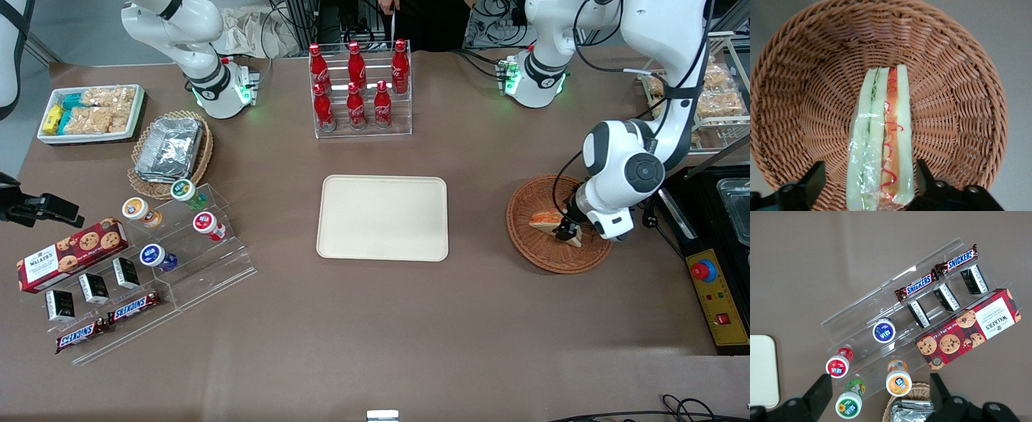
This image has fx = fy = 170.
[INFO] the basket located at (961, 88) vs the sandwich located at (880, 145) farther: the basket
[INFO] line length the sandwich located at (880, 145) to the basket located at (961, 88): 12.0cm
[INFO] the spot at (796, 70) depth: 20.6cm
[INFO] the spot at (888, 144) observed depth: 13.7cm
